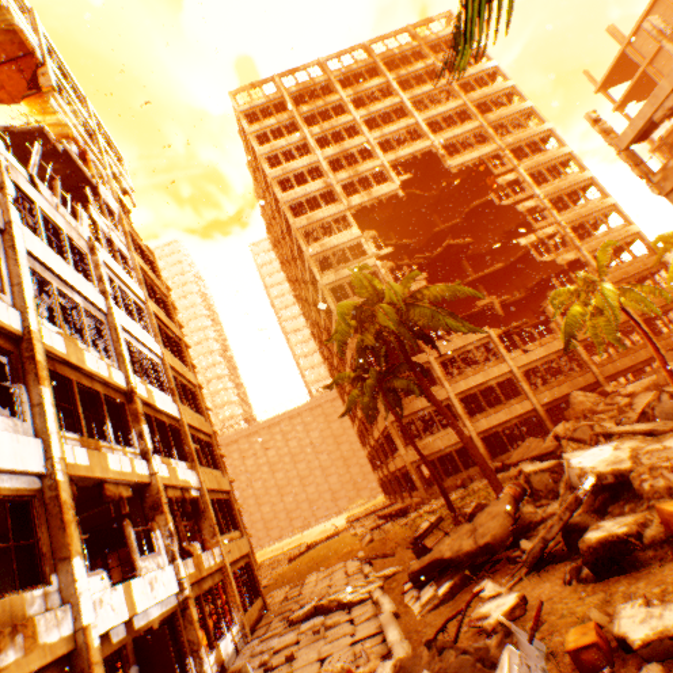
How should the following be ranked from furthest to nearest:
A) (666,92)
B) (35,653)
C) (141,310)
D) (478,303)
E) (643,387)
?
(478,303) > (643,387) > (666,92) > (141,310) > (35,653)

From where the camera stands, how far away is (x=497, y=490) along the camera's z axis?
58.3 ft

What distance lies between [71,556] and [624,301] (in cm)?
2636

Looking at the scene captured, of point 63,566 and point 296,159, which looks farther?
point 296,159

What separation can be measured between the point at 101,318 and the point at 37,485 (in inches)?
298

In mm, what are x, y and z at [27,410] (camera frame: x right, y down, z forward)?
(-6198, 1481, 8199)

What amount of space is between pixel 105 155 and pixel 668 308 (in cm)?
4026

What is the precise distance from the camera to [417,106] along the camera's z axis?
145 ft

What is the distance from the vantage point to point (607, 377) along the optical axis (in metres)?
32.8

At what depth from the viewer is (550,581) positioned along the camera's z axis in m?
8.12

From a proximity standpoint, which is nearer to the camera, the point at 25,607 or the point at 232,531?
the point at 25,607

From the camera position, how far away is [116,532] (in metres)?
20.9

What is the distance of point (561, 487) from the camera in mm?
12140

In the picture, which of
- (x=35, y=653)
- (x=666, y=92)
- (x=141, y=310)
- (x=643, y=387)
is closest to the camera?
(x=35, y=653)

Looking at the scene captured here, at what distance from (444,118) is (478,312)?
19687 mm

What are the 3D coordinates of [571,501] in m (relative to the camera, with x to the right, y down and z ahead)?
(4.32, 3.05, 8.49)

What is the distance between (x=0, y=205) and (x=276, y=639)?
15.0 meters

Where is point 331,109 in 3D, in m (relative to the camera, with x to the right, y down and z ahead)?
(-0.64, -22.77, 43.43)

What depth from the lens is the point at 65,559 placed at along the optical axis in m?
7.36

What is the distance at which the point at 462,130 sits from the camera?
40811 mm

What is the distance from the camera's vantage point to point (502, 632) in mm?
3546

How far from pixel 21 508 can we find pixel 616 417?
89.6 feet

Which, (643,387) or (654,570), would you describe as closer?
(654,570)
